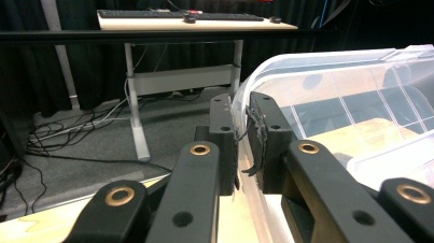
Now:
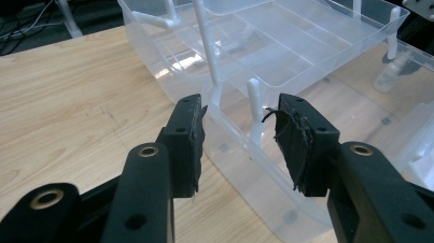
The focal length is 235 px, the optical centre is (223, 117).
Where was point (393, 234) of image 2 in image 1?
on the gripper
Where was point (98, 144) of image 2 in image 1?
out of view
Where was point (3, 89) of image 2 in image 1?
out of view
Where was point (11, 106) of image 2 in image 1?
out of view
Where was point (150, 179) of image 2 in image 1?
on the gripper
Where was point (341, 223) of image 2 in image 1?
on the gripper
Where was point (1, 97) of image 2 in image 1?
out of view
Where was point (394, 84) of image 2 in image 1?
out of view
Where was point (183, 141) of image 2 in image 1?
on the gripper
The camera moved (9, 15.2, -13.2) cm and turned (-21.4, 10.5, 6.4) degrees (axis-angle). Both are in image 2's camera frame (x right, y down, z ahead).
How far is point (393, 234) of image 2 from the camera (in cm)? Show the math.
Same point in image 1: it moves with the camera, so can't triangulate
Depth by eye ≈ 4.6 cm
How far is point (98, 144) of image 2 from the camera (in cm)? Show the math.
Same point in image 1: out of view, so can't triangulate
Depth by eye ≈ 30.5 cm
